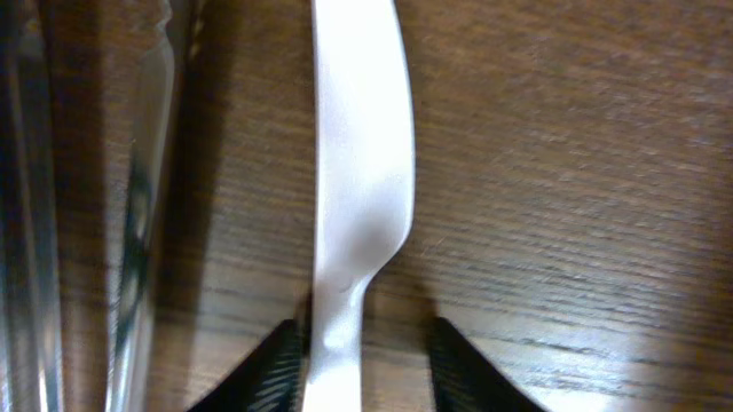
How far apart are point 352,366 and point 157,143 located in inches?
2.95

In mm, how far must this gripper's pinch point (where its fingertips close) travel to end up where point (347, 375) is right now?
12

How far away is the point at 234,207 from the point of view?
9.3 cm

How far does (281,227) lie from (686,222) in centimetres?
10.2

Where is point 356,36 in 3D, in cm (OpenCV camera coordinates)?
(-0.2, -3.7, 8.1)

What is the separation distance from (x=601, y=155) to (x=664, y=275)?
3.7 cm

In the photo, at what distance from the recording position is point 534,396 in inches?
4.01

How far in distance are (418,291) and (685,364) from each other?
0.249ft

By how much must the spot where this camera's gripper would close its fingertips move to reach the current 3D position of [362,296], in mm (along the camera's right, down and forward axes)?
(0, -11, 0)

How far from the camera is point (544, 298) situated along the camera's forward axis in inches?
3.79

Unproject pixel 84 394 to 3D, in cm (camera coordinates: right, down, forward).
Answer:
(-8.1, 5.3, 10.5)

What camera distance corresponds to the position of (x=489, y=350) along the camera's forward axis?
0.327 ft

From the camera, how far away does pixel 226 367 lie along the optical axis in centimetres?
10.2

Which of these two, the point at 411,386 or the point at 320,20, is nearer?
the point at 320,20

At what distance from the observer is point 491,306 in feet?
0.319

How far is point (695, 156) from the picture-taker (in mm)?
89

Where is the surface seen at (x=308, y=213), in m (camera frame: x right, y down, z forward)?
(-0.015, 0.002, 0.093)

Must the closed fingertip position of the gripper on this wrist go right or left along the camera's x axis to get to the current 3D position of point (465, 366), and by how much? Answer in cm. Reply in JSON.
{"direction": "right", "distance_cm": 1.9}

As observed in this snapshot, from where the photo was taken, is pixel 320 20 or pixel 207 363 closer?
pixel 320 20

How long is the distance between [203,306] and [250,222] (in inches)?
1.06

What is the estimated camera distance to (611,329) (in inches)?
3.85

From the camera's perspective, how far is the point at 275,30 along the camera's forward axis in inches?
3.33

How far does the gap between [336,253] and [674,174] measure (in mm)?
85
